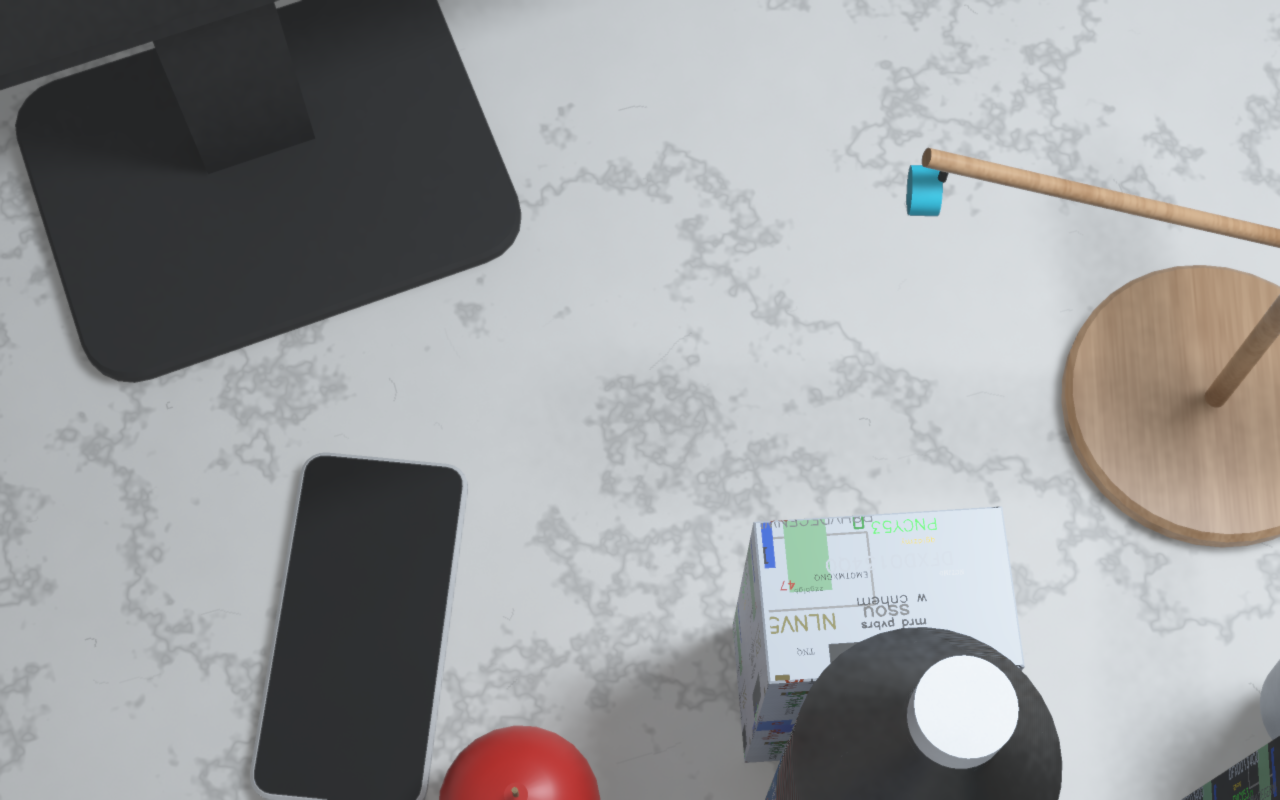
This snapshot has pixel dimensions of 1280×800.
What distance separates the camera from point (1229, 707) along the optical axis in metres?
0.886

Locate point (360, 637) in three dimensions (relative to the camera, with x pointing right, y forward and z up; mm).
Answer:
(-125, 886, -107)

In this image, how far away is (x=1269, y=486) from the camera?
2.981 ft

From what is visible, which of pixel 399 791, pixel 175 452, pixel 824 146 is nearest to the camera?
pixel 399 791

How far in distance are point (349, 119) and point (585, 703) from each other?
0.314m

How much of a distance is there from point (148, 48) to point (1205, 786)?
2.046 feet

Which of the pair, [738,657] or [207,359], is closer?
[738,657]

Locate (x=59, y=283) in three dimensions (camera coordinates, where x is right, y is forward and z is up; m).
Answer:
(-0.281, 0.956, 0.056)

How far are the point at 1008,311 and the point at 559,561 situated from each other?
249mm

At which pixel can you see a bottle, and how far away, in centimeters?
(921, 726), 56.8 centimeters

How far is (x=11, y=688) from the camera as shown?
2.902 ft

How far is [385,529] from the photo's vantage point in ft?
2.966

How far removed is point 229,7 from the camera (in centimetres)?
83.5

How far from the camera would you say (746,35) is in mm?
1009

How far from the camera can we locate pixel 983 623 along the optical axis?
0.738 metres

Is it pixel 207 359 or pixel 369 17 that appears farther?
pixel 369 17

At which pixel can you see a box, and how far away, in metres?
(859, 597), 0.741 metres

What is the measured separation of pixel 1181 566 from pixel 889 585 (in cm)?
22.8

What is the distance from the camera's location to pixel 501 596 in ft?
2.958
